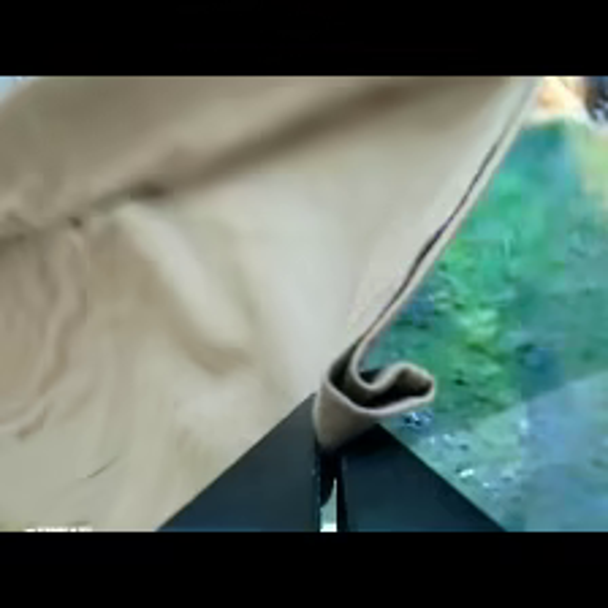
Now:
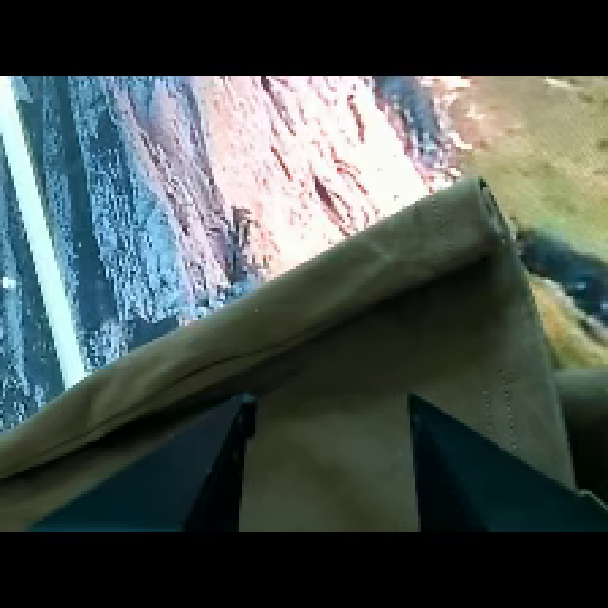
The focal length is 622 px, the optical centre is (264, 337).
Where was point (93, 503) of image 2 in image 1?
on the gripper
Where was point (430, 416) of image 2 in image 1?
on the gripper
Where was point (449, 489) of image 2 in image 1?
on the gripper
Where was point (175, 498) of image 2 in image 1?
on the gripper
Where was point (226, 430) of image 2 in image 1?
on the gripper
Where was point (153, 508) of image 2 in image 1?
on the gripper
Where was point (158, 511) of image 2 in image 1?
on the gripper
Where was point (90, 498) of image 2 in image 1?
on the gripper
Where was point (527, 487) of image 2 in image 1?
on the gripper
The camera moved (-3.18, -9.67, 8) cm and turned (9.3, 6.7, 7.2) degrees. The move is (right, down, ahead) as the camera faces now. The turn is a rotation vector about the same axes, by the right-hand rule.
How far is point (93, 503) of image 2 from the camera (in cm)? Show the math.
In image 1: it moves with the camera, so can't triangulate
Depth ~ 10.6 cm
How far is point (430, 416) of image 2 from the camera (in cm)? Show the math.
In image 1: it moves with the camera, so can't triangulate
Depth ~ 14.7 cm
